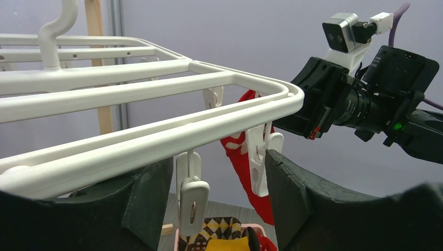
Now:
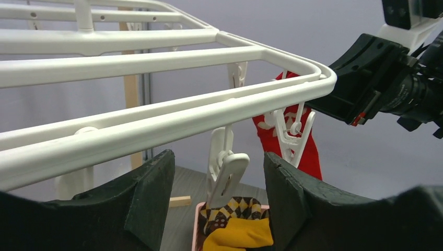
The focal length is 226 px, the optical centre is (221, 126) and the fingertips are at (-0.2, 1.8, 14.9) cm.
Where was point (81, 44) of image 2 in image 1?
[47, 82]
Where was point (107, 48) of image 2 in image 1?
[76, 84]
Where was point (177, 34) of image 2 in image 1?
[150, 66]
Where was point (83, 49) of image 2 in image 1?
[49, 87]
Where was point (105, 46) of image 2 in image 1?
[73, 82]
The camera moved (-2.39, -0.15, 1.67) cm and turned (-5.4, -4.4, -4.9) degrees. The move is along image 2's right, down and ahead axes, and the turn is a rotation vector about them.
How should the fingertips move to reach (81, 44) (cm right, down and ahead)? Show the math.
Same point in image 1: (47, 82)
Lens distortion: too large to triangulate
Depth by eye ≈ 19.6 cm
Right of the camera = (x - centre x) × depth / focal length = (81 - 221) × 19.6 / 226 = -12.1 cm
Down from the camera = (y - centre y) × depth / focal length = (44 - 126) × 19.6 / 226 = -7.1 cm
Offset = (right, down, depth) - fingertips = (-12.1, -7.1, 19.6) - (-0.2, 1.8, 14.9) = (-11.9, -8.9, 4.7) cm
Would closing now pinch that exact spot? no
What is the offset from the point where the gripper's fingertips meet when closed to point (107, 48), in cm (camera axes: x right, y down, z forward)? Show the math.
Same point in image 1: (76, 84)
Lens distortion: too large to triangulate
Depth by eye ≈ 20.8 cm
Right of the camera = (x - centre x) × depth / focal length = (107 - 221) × 20.8 / 226 = -10.5 cm
Down from the camera = (y - centre y) × depth / focal length = (48 - 126) × 20.8 / 226 = -7.2 cm
Offset = (right, down, depth) - fingertips = (-10.5, -7.2, 20.8) - (-0.2, 1.8, 14.9) = (-10.3, -9.0, 5.9) cm
Would closing now pinch that exact spot? no
